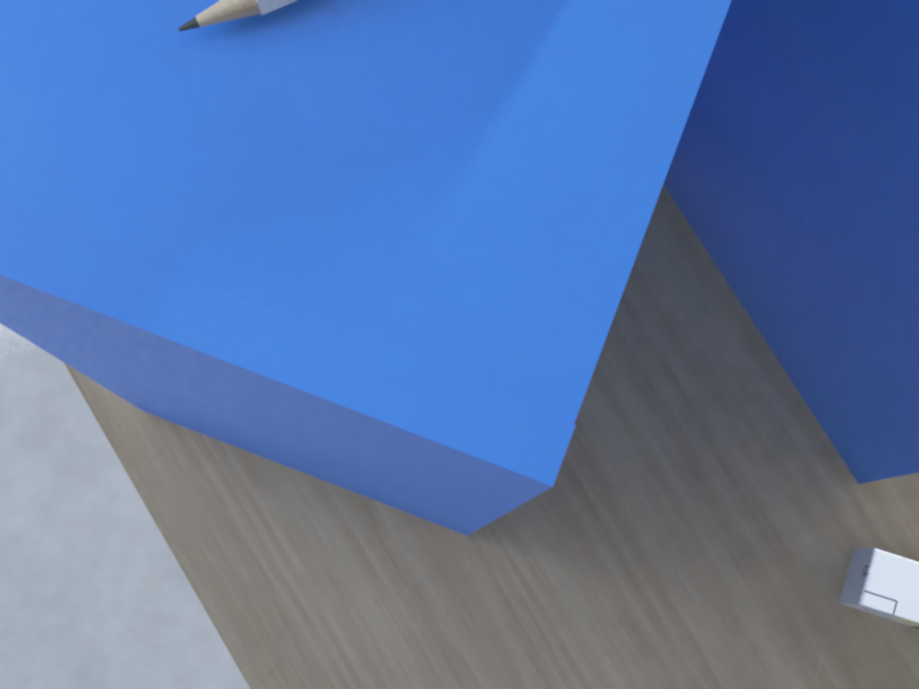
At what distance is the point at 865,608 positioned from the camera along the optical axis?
100.3 cm

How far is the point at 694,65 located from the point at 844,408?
1.847ft

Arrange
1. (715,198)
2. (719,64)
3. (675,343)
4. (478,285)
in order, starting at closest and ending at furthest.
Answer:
(478,285)
(719,64)
(715,198)
(675,343)

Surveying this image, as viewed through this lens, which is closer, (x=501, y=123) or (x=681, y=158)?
(x=501, y=123)

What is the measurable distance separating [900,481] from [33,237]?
73.7cm

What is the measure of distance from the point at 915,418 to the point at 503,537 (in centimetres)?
28.4

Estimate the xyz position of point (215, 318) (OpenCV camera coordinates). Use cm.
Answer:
(-6.7, -0.7, 43.8)

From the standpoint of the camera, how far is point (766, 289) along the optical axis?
986 millimetres

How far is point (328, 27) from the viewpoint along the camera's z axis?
1.481 feet

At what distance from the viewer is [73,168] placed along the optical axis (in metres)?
0.443

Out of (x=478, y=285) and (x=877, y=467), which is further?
(x=877, y=467)

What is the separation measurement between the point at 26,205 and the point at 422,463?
6.43 inches

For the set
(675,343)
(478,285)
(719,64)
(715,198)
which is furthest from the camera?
(675,343)

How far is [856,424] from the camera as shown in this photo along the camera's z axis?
0.974 metres

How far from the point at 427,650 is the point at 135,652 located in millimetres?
961

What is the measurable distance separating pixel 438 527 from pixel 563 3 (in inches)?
24.24

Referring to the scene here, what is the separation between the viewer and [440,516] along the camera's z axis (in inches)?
35.25

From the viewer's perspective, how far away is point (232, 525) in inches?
40.40

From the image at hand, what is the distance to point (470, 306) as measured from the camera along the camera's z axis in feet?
1.449

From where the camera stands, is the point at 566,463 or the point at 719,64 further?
the point at 566,463

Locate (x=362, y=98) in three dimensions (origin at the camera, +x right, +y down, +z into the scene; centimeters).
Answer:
(-2.7, -6.9, 44.9)

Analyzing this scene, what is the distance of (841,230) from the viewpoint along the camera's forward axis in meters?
0.817

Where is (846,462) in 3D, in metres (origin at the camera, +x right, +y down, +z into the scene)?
(0.250, 0.076, 1.037)
